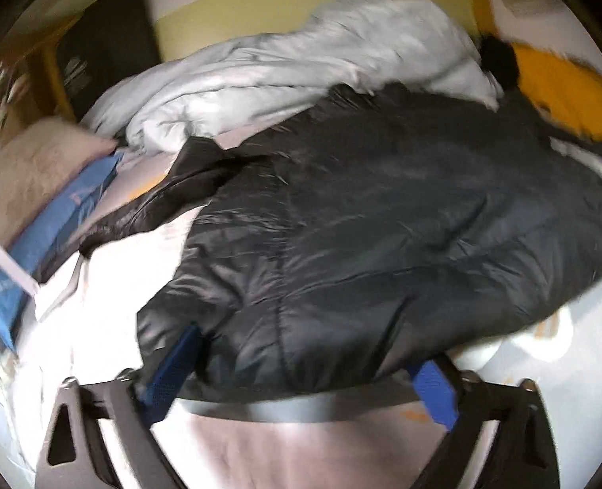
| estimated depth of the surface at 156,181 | 434 millimeters |
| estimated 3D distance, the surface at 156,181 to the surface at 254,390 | 479 millimeters |
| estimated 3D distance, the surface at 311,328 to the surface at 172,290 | 93 millimeters |
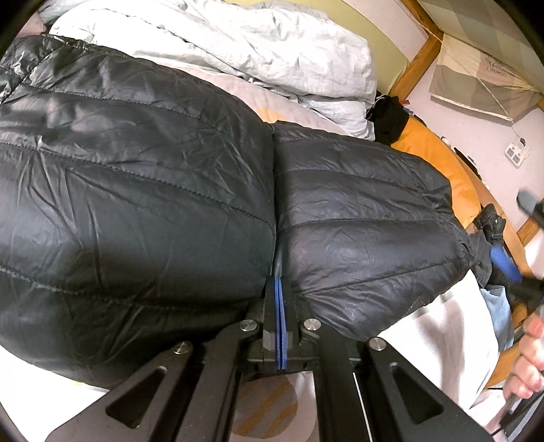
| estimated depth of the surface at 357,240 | 126 millimeters |
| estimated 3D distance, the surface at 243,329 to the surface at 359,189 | 127 millimeters |
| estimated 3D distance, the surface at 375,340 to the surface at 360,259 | 63 millimeters |
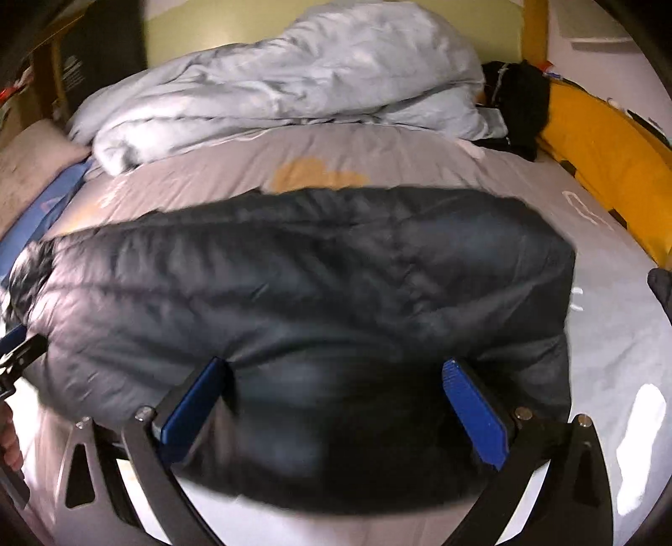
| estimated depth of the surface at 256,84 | 408 millimeters |
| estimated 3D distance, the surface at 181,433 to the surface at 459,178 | 399 millimeters |
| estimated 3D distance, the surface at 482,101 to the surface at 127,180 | 946 millimeters |
